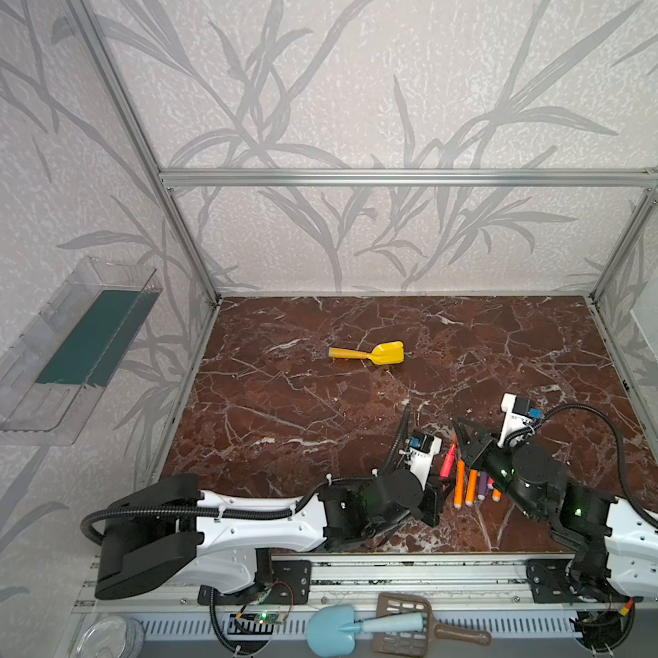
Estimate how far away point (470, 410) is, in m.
0.991
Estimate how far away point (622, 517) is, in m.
0.550
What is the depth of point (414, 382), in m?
1.043
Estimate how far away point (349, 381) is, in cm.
104.3
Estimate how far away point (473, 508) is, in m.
0.842
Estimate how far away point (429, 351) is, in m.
1.109
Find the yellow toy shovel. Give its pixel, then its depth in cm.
(387, 352), 109.9 cm
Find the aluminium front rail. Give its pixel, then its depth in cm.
(556, 581), 74.6 cm
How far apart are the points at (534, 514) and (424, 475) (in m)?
0.176
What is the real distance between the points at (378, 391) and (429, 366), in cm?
15.5
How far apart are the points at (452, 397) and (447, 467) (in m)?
0.301
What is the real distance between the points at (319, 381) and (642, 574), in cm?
74.8
